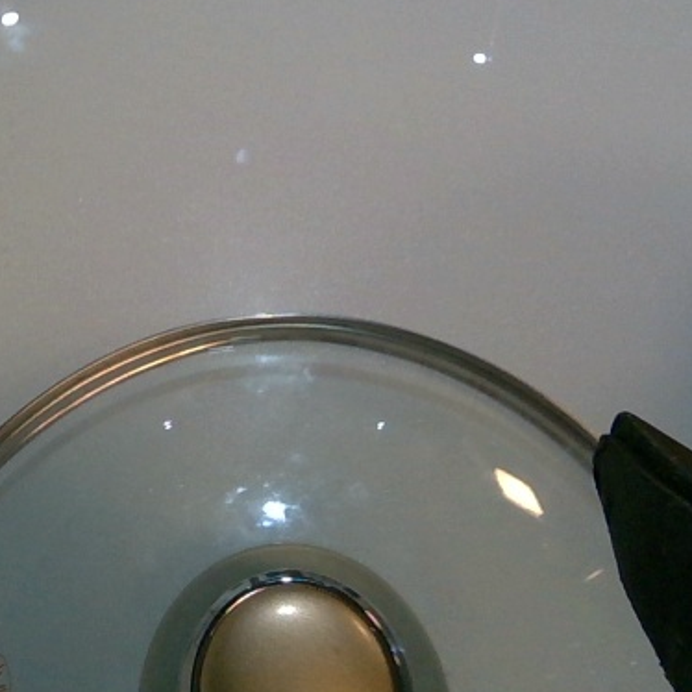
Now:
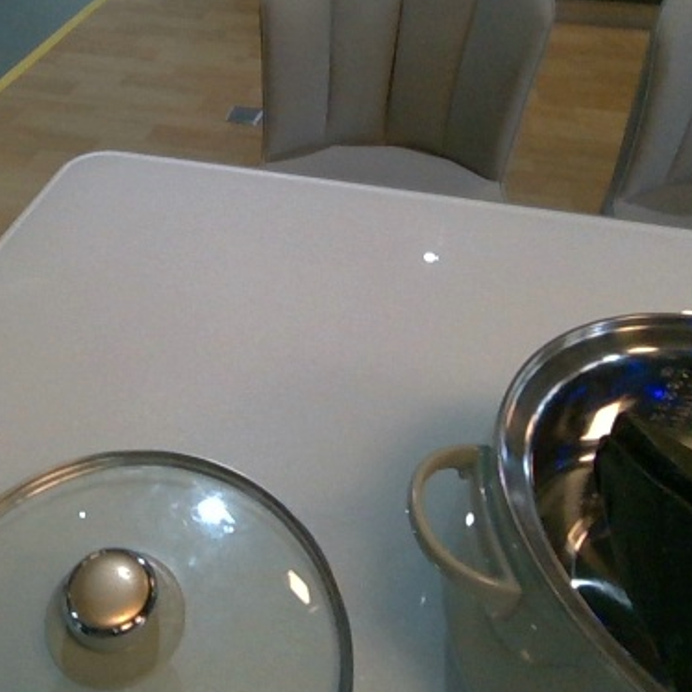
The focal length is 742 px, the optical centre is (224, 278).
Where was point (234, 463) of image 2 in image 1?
[434, 323]
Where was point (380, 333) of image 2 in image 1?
[640, 93]
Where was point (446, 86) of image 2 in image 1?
out of view
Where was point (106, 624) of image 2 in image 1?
out of view
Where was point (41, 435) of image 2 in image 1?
[82, 282]
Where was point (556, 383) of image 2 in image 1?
out of view
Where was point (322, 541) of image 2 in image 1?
hidden
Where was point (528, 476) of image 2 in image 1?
out of view
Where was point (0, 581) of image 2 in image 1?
[29, 566]
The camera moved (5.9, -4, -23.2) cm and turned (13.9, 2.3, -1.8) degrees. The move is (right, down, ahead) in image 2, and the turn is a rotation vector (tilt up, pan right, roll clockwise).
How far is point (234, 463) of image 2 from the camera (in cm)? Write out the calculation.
Same point in image 1: (434, 323)
Lens distortion: small
Corrected for the turn = (434, 323) rotated by (-13.9, -2.3, 1.8) degrees = (407, 515)
Parallax in x = 407 − 234 = 173 px
Pixels from centre = 407 − 224 = 183 px
Depth = (focal length × move right − pixels from centre × move ahead) / parallax = (742 × 5.9 − 183 × (-23.2)) / 173 = (4377.8 − (-4245.6)) / 173 = 8623.4 / 173 = 49.8 cm
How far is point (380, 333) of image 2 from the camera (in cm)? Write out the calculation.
Same point in image 1: (640, 93)
Lens distortion: small
Corrected for the turn = (640, 93) rotated by (-13.9, -2.3, 1.8) degrees = (594, 291)
Parallax in x = 594 − 380 = 214 px
Pixels from centre = 594 − 224 = 370 px
Depth = (focal length × move right − pixels from centre × move ahead) / parallax = (742 × 5.9 − 370 × (-23.2)) / 214 = (4377.8 − (-8584)) / 214 = 12961.8 / 214 = 60.6 cm
